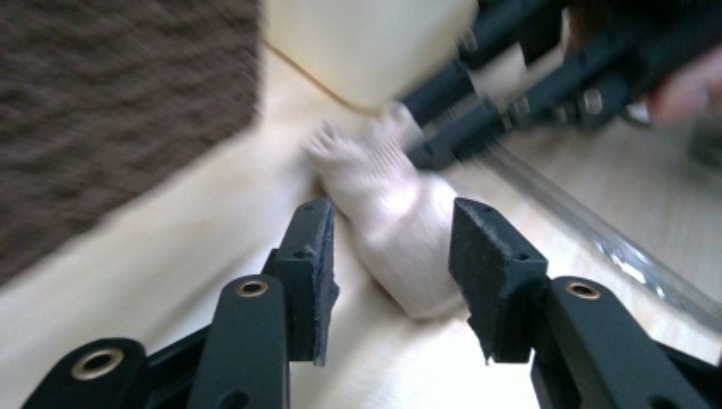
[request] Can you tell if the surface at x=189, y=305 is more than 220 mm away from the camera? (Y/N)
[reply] N
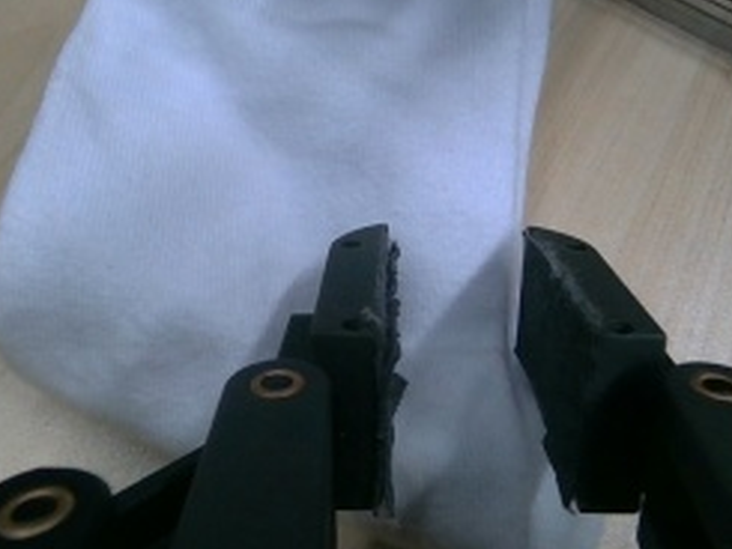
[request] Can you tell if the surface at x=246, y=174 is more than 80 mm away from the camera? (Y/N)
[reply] Y
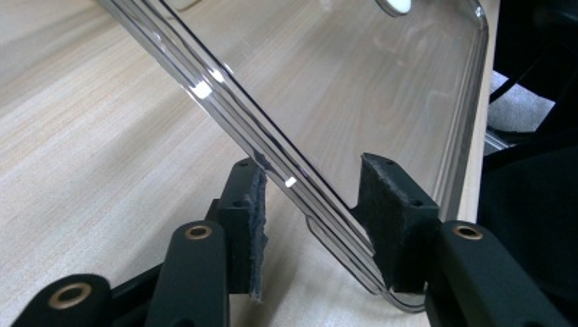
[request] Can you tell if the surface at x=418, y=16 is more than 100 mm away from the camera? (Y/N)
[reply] Y
